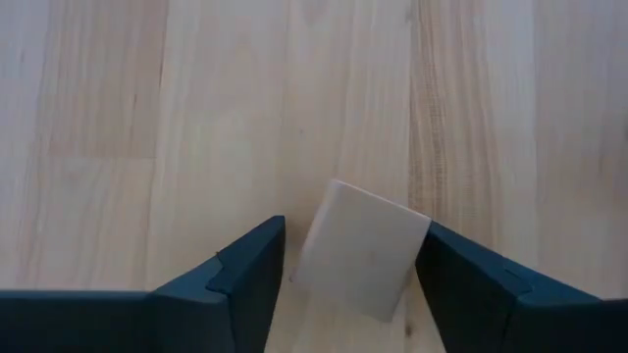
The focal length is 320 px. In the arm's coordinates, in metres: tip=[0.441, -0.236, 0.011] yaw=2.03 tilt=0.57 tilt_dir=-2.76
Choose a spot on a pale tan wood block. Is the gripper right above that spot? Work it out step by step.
Pale tan wood block: at (358, 253)
Spot straight below the gripper: (346, 234)
Offset right in the image ≈ 0.001 m
Offset up in the image ≈ -0.006 m
Image right, in the arm's axes = (cos(yaw), sin(yaw)) = (cos(2.03), sin(2.03)) = (-0.443, 0.896)
Image up, in the arm's axes = (-sin(yaw), cos(yaw)) = (-0.896, -0.443)
Move = offset right × image right + offset up × image up = 0.001 × (-0.443, 0.896) + (-0.006) × (-0.896, -0.443) = (0.005, 0.004) m
Goal = tip + move = (0.441, -0.236) + (0.005, 0.004) = (0.446, -0.232) m
Distance to move = √(0.005² + 0.004²) = 0.006 m
Lined up (within 0.02 m)? 0.006 < 0.02, so yes
